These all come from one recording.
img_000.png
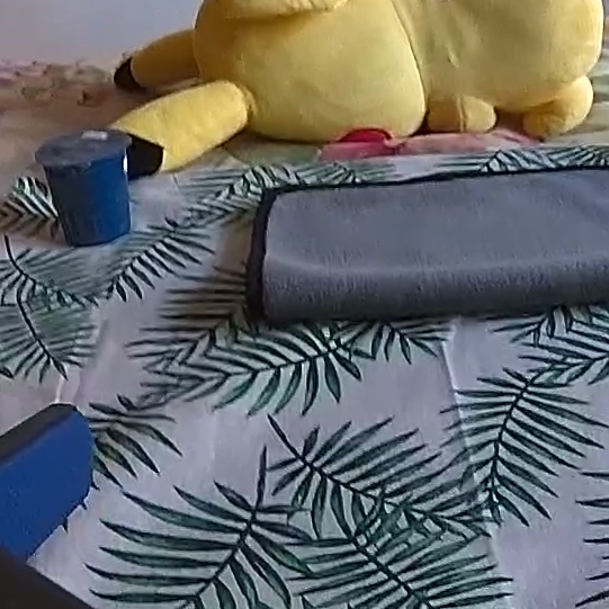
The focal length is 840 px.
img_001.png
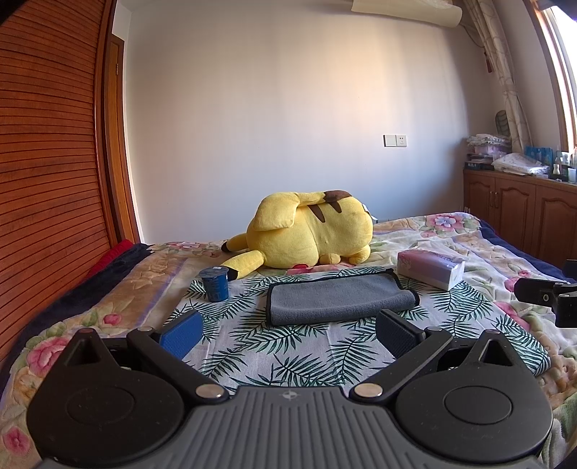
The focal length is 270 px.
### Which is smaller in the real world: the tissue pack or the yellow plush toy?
the tissue pack

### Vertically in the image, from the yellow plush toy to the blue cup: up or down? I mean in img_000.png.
down

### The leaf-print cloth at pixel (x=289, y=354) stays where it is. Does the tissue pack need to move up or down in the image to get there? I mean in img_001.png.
down

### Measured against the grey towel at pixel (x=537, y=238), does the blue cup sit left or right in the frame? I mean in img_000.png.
left

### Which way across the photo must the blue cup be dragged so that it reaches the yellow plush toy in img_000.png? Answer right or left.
right

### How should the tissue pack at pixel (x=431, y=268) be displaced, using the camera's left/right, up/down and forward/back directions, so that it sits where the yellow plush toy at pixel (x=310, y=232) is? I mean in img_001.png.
0.253 metres left, 0.090 metres up and 0.222 metres forward

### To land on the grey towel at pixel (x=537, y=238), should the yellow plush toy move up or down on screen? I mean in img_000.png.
down

